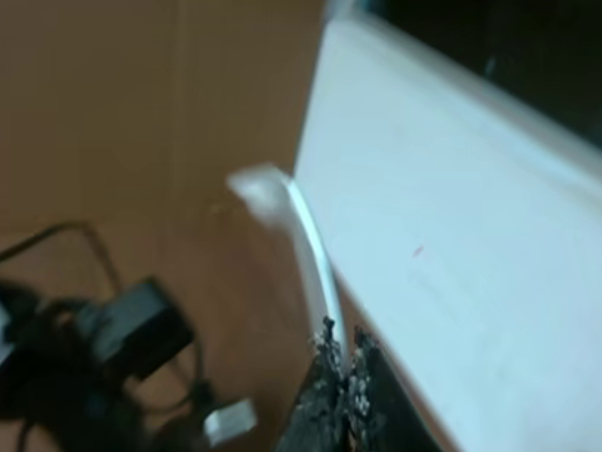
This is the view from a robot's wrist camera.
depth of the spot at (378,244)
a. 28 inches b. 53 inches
a
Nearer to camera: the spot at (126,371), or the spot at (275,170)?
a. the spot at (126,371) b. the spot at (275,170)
a
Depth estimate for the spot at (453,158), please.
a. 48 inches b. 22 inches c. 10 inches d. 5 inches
b
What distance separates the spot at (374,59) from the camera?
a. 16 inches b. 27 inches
b
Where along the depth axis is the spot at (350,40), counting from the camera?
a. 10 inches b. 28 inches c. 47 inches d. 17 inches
b
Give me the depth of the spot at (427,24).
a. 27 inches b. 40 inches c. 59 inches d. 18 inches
a
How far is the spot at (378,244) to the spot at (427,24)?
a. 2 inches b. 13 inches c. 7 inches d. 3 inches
b
